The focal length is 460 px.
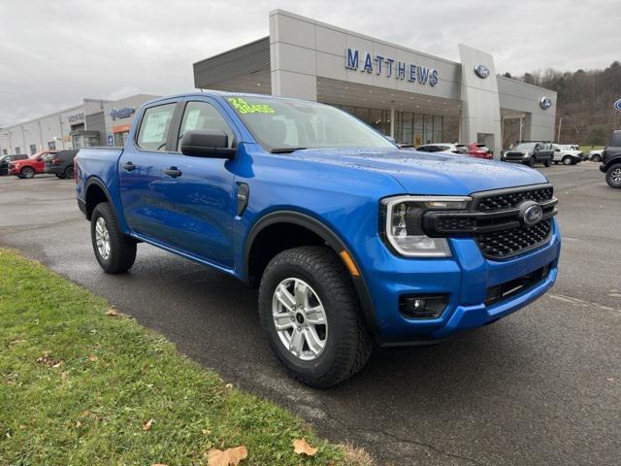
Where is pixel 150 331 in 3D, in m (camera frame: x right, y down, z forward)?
(-1.27, 0.78, 3.65)

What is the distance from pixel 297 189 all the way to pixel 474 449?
1680 millimetres

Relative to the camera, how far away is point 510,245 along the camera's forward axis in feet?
8.68

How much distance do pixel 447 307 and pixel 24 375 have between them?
8.37 feet

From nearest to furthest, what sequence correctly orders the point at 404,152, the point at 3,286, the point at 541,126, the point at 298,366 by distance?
the point at 298,366
the point at 404,152
the point at 3,286
the point at 541,126

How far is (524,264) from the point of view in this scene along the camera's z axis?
267cm

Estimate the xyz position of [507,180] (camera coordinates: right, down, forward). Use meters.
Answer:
(1.16, -0.31, 2.71)

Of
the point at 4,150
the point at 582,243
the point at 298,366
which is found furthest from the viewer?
the point at 4,150

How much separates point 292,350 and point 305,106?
2269mm

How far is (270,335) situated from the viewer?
9.95 feet

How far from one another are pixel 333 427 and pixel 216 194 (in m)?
1.81

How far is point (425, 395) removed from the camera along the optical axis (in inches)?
109

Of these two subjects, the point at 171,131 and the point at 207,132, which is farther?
the point at 171,131

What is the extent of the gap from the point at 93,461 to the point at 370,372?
66.1 inches

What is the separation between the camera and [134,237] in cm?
476

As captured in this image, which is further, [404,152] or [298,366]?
[404,152]

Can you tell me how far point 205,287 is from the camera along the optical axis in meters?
4.88

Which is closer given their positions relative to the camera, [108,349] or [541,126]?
[108,349]

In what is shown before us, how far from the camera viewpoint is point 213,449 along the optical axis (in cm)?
216

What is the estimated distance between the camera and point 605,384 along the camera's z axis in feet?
9.37

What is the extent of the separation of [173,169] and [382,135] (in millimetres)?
2026

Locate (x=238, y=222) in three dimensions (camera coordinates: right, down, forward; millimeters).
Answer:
(-504, -71, 3207)

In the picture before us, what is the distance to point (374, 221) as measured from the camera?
2377 mm
